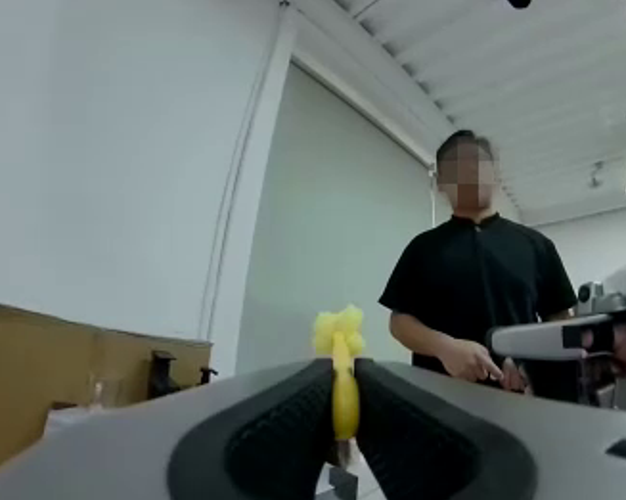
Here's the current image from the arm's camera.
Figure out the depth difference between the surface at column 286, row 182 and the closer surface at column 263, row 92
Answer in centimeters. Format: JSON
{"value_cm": 31.8}
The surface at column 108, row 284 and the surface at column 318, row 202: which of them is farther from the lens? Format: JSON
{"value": "surface at column 318, row 202"}
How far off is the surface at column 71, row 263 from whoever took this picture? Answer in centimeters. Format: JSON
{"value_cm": 65.9}
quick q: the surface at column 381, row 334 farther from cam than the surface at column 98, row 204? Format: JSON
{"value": true}
